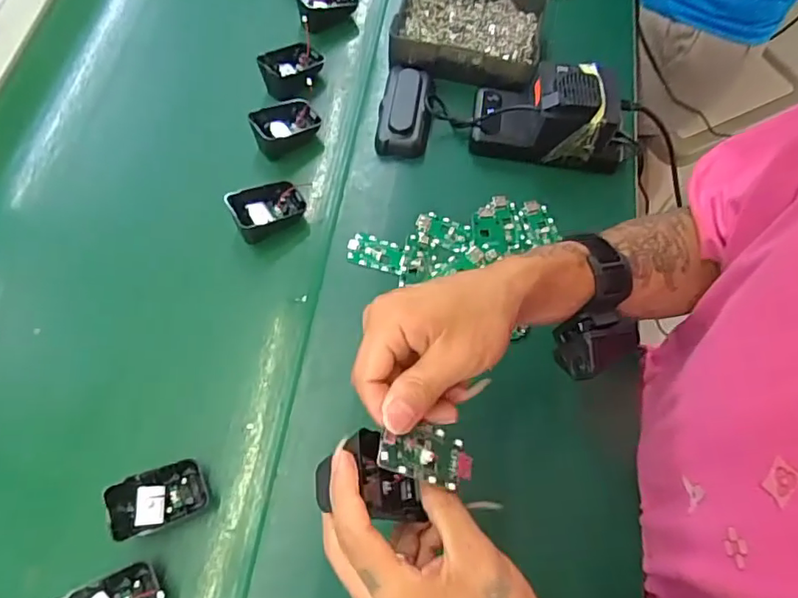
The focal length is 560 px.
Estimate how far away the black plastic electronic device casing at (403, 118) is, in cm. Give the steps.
Opposite edges: (412, 67), (399, 159)
Physical size ≈ 9.6 cm
Size in pixels = sqrt((412 - 399)^2 + (159 - 67)^2) = 93 px
Depth = focal length * physical size / size in pixels = 560 * 9.6 / 93 = 57.8 cm
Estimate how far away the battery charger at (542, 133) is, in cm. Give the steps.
Opposite edges: (473, 116), (621, 116)
Physical size ≈ 14.6 cm
Size in pixels = 621 - 473 = 148 px
Depth = focal length * physical size / size in pixels = 560 * 14.6 / 148 = 55.2 cm
